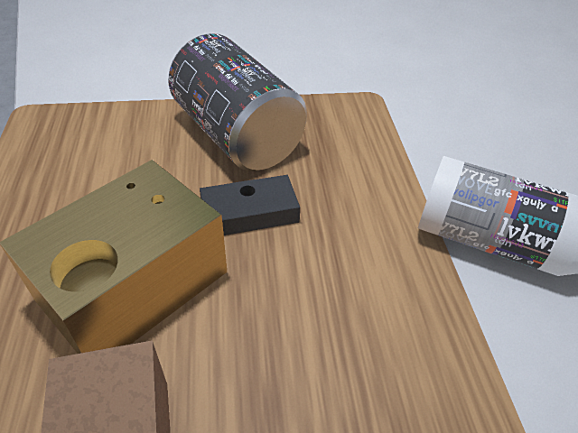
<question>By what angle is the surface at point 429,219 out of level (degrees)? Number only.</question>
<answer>90</answer>
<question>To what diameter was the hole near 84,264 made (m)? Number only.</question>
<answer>0.04</answer>
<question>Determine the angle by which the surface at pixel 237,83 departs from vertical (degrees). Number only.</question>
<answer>71</answer>
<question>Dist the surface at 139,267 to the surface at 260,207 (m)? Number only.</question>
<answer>0.12</answer>
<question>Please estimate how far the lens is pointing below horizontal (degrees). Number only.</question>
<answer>47</answer>
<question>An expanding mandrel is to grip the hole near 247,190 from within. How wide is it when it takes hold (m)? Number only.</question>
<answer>0.01</answer>
